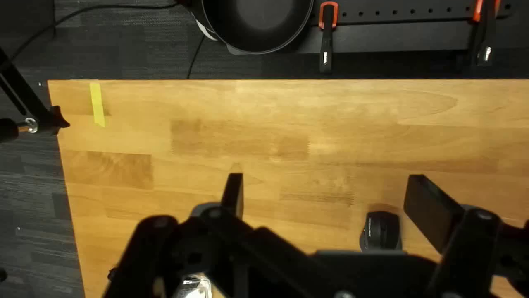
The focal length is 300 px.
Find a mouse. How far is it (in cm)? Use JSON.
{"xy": [381, 229], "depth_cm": 51.6}
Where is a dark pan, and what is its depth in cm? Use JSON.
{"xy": [258, 24], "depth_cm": 53.0}
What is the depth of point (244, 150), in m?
0.575
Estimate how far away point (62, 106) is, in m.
0.657
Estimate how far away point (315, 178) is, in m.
0.555
